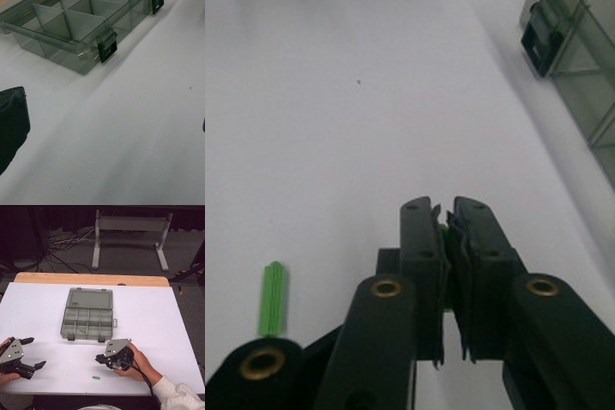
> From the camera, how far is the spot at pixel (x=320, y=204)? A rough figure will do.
6 in
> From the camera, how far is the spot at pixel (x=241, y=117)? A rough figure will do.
7 in
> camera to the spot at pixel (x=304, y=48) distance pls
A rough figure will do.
8 in
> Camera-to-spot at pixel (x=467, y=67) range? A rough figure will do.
8 in
